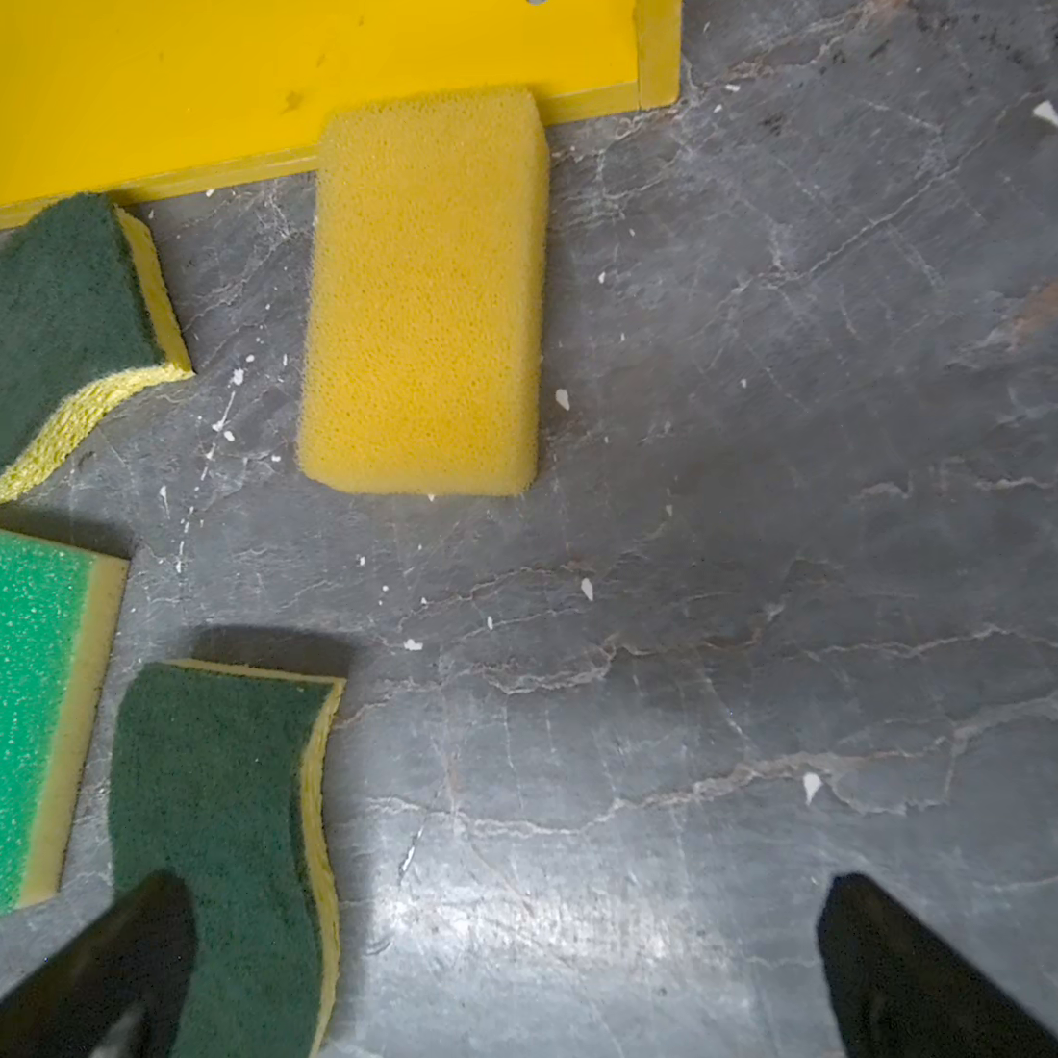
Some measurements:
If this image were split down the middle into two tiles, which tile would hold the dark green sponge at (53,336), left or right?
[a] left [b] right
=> a
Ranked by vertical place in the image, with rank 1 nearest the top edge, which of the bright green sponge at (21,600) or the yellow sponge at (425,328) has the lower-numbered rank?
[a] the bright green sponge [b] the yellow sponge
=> b
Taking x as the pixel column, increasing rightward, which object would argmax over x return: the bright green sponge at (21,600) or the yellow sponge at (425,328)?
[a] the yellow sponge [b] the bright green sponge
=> a
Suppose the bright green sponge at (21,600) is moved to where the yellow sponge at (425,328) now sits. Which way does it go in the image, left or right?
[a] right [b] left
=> a
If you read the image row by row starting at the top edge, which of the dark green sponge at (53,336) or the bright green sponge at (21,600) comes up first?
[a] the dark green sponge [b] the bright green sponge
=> a
